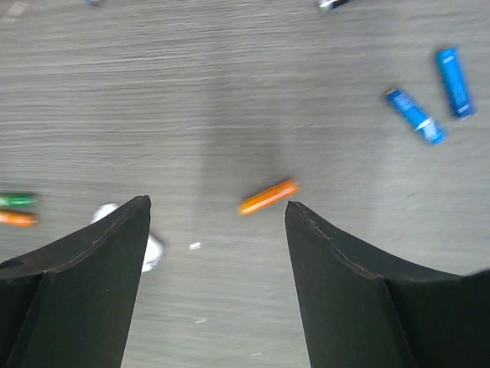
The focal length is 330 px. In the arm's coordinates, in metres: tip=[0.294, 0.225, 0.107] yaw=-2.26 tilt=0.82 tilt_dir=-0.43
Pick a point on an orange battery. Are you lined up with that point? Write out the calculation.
Orange battery: at (287, 187)
Spot straight below the gripper: (251, 179)
Error right in the image ≈ 0.025 m
Error up in the image ≈ -0.004 m
Image right, in the arm's axes = (cos(yaw), sin(yaw)) = (cos(-2.26), sin(-2.26)) = (-0.636, -0.772)
Image up, in the arm's axes = (-sin(yaw), cos(yaw)) = (0.772, -0.636)
Move = error right · image right + error up · image up = 0.025 · (-0.636, -0.772) + (-0.004) · (0.772, -0.636) = (-0.019, -0.017) m
New position = tip + move = (0.294, 0.225) + (-0.019, -0.017) = (0.275, 0.208) m
Distance to move = √((-0.019)² + (-0.017)²) = 0.025 m
Lined up (within 0.02 m)? 0.025 ≥ 0.02, so no
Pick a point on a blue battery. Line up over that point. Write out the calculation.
Blue battery: at (401, 101)
Spot straight below the gripper: (251, 179)
Error right in the image ≈ 0.095 m
Error up in the image ≈ 0.055 m
Image right, in the arm's axes = (cos(yaw), sin(yaw)) = (cos(-2.26), sin(-2.26)) = (-0.636, -0.772)
Image up, in the arm's axes = (-sin(yaw), cos(yaw)) = (0.772, -0.636)
Move = error right · image right + error up · image up = 0.095 · (-0.636, -0.772) + 0.055 · (0.772, -0.636) = (-0.018, -0.108) m
New position = tip + move = (0.294, 0.225) + (-0.018, -0.108) = (0.276, 0.117) m
Distance to move = √((-0.018)² + (-0.108)²) = 0.109 m
Lined up before moving (within 0.02 m)? 0.109 ≥ 0.02, so no
